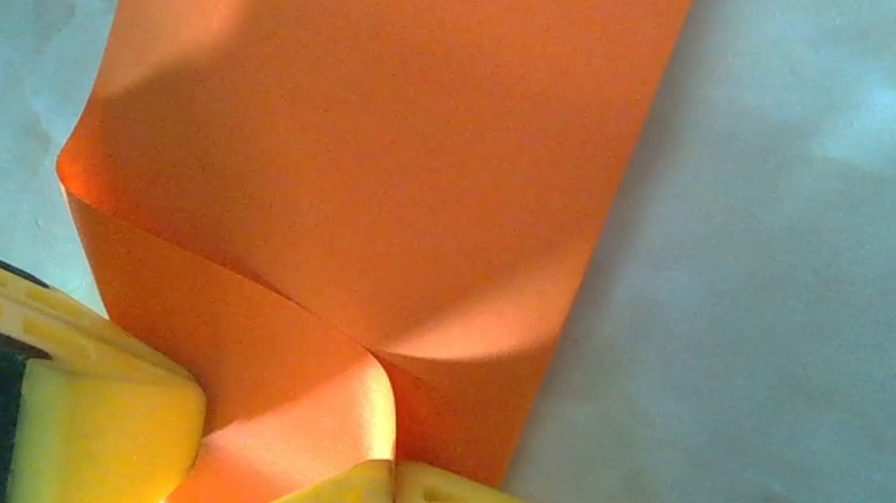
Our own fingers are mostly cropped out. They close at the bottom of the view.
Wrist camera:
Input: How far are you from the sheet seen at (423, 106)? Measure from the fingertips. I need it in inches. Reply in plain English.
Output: The sheet seen at (423, 106) lies roughly 2.2in from the fingertips.
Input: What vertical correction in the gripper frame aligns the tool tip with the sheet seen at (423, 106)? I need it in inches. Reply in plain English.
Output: The up/down move of the end effector in its own frame that lines it up with the sheet seen at (423, 106) is 2.0in up.
